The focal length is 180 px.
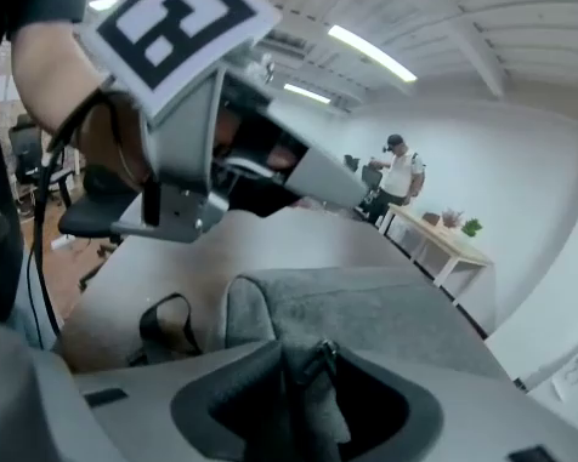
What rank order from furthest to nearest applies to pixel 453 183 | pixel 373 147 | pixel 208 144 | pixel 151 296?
pixel 373 147, pixel 453 183, pixel 151 296, pixel 208 144

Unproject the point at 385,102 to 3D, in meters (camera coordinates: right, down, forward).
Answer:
(2.077, -2.994, 3.405)

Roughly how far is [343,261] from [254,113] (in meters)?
0.45

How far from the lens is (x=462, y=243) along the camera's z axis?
1434 millimetres

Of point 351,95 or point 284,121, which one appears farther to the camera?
point 351,95

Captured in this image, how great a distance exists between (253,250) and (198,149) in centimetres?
34.4

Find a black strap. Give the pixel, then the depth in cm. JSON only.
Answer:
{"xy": [168, 326], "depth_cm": 20.5}

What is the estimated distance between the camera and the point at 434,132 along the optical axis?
227.1 centimetres

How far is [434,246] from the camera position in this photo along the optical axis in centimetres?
217.9

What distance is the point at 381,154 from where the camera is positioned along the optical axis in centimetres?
348.6

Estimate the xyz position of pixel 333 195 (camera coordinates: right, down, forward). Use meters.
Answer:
(0.034, -0.028, 0.139)

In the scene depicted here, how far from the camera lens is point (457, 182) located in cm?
190.5

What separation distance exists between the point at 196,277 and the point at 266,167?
0.27 meters

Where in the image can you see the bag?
(350, 301)

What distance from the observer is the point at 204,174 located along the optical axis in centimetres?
9.8

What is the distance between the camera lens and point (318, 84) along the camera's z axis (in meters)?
4.06

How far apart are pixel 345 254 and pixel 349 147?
16.841ft

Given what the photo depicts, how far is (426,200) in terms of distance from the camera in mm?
2385

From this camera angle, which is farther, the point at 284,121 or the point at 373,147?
the point at 373,147
